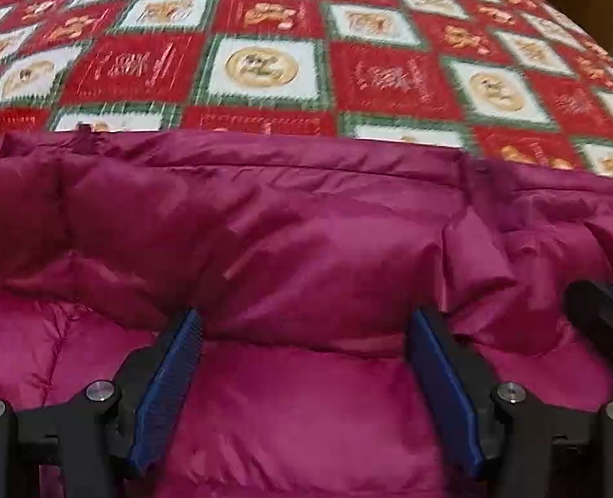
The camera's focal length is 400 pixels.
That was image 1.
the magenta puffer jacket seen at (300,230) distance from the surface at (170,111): 16 cm
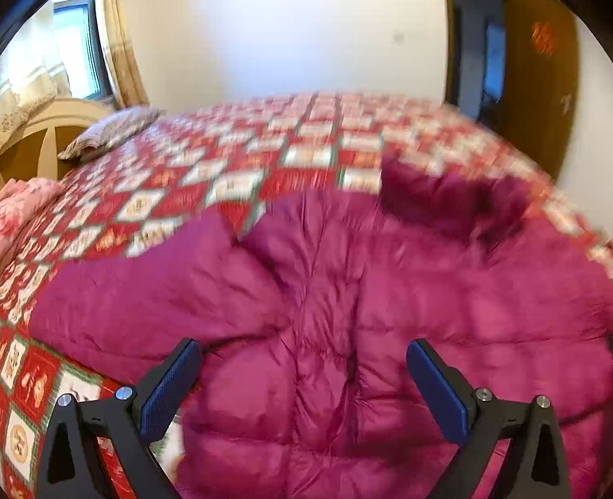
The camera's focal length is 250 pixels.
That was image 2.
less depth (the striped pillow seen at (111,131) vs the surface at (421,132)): the surface at (421,132)
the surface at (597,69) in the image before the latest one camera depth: 37 cm
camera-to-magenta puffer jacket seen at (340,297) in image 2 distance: 19 cm
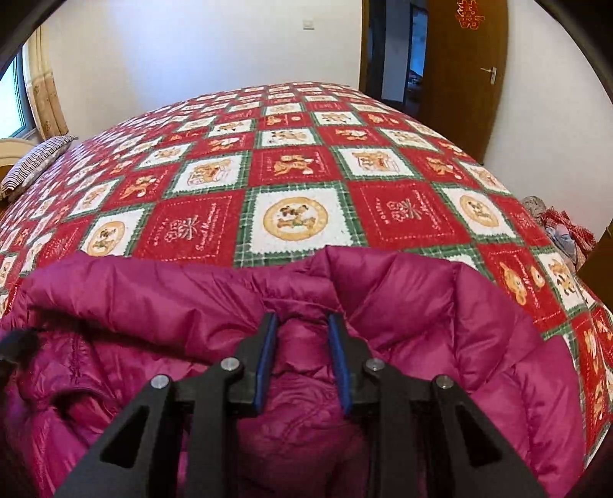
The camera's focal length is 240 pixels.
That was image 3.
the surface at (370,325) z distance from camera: 11 cm
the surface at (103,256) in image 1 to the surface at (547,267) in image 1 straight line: 16 cm
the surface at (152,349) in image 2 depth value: 15 cm
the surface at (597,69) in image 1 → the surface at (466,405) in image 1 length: 52 cm
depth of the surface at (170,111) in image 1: 23 cm
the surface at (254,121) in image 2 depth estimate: 67 cm
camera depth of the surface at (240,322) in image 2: 15 cm
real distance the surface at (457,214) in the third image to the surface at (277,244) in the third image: 18 cm
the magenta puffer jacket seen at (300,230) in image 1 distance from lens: 11 cm
